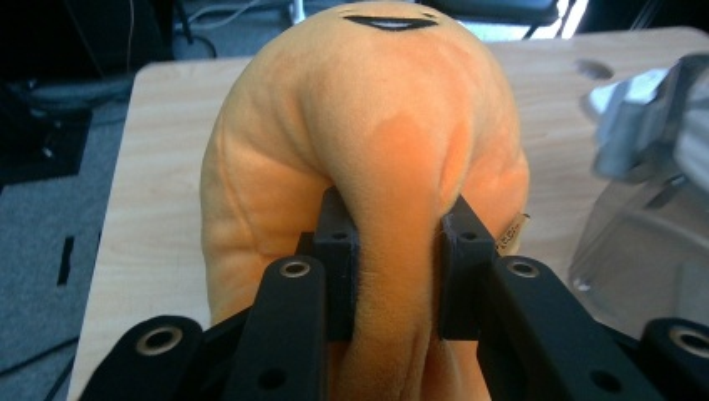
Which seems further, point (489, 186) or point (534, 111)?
point (534, 111)

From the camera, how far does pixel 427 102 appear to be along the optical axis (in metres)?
0.084

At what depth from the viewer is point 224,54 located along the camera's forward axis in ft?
5.133

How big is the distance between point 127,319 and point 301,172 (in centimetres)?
20.4

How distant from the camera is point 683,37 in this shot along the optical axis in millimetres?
536

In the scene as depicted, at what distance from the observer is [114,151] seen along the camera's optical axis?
1.167 meters

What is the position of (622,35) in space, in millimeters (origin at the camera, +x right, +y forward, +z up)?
(396, 531, 244)

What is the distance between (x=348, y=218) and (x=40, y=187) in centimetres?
134.3

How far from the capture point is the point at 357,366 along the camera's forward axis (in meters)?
0.080

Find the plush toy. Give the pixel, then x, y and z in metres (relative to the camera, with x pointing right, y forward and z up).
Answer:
[393,167], at (0.009, 0.079, 0.007)

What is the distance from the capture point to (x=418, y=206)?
80 millimetres

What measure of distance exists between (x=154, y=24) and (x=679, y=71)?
60.29 inches

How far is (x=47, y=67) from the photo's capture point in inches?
52.86

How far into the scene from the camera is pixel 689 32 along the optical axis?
21.48 inches

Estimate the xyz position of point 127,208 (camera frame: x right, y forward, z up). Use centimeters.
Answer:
(-18.1, 28.8, -0.6)

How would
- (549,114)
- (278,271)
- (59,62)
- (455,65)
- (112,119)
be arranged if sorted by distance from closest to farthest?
1. (278,271)
2. (455,65)
3. (549,114)
4. (112,119)
5. (59,62)

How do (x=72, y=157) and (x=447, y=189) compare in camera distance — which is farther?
(x=72, y=157)

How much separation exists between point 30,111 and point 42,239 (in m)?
0.461
